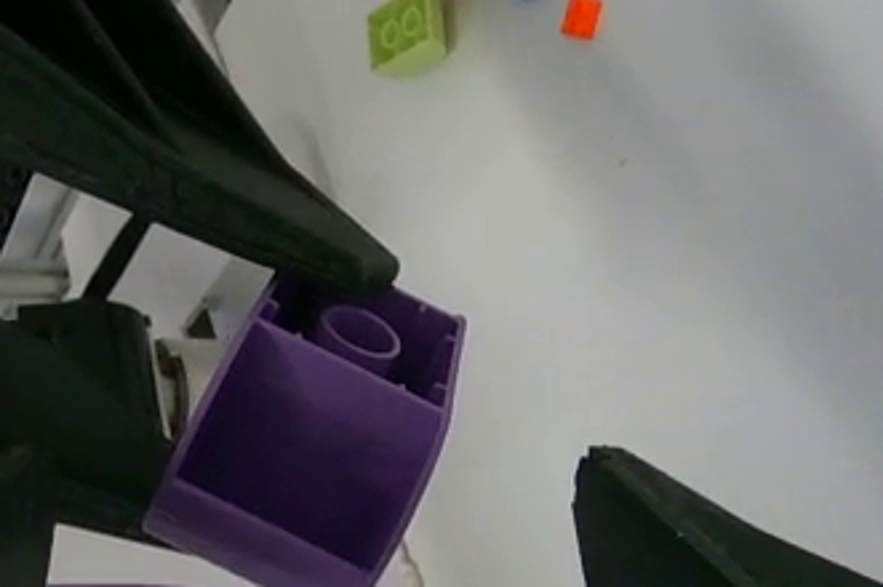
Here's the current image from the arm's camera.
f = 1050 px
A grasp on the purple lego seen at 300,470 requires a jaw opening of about 3.2 centimetres.
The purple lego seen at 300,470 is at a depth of 14.3 centimetres.
